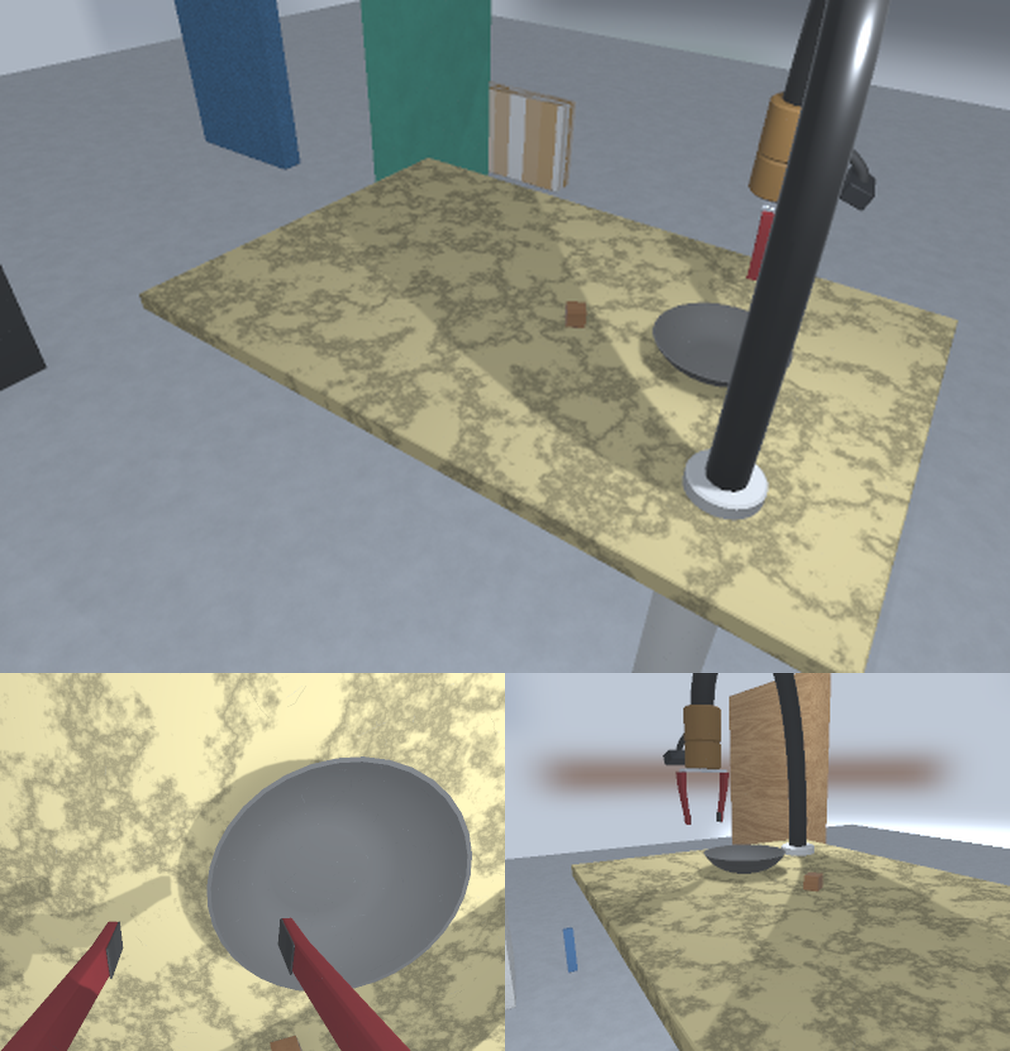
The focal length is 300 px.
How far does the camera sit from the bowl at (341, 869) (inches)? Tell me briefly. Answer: About 10.5 inches.
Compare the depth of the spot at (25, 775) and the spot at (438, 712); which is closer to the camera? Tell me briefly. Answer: The spot at (25, 775), by the look of it.
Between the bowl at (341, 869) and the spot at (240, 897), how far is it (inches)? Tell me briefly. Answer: About 3.4 inches apart.
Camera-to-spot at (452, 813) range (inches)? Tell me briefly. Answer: Looks like 8.7 inches.
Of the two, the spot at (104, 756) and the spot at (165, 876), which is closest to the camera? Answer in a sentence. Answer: The spot at (104, 756) is closer.
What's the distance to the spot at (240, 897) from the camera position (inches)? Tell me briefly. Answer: About 9.8 inches from the camera.
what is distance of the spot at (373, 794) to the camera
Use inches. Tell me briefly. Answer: About 9.1 inches.
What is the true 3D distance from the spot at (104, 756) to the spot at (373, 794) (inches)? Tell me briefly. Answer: About 7.8 inches apart.
